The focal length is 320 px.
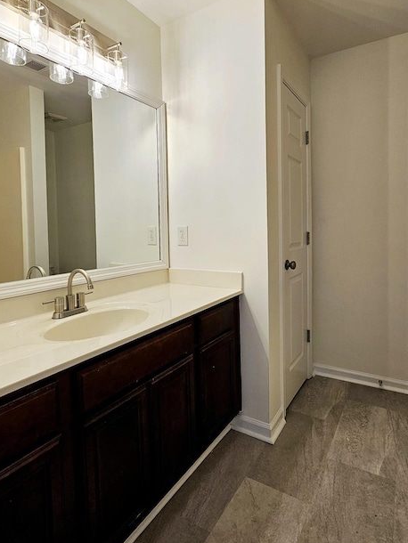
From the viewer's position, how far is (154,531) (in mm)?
1447

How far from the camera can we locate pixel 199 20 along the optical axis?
178cm

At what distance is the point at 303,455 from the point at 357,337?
1.02 metres

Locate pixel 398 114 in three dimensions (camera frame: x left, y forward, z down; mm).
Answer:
(-1377, 2058, -1116)

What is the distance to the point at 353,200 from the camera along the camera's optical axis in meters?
2.33

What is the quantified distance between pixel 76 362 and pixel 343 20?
2.42m

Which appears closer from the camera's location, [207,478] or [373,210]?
[207,478]

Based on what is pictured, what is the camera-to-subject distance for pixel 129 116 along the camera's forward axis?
1.87m

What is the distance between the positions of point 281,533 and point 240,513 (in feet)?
0.59

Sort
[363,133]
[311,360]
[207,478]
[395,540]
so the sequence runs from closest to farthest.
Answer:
[395,540], [207,478], [363,133], [311,360]

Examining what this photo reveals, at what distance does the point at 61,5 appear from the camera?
1416 mm

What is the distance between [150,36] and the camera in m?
1.88

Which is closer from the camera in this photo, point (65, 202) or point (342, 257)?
point (65, 202)

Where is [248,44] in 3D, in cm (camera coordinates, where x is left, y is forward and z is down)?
(-24, 161, -126)

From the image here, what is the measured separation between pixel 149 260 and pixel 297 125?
1396 mm

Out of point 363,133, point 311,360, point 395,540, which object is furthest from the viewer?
point 311,360

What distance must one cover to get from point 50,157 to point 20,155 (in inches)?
5.9

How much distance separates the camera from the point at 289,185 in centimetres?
203

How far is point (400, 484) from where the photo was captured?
5.21ft

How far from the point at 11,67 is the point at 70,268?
3.02 feet

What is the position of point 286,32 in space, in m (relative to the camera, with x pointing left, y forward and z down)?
(-0.53, 1.87, -1.56)

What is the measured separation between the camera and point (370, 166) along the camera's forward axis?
7.28 feet

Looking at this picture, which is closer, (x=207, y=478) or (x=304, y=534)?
(x=304, y=534)
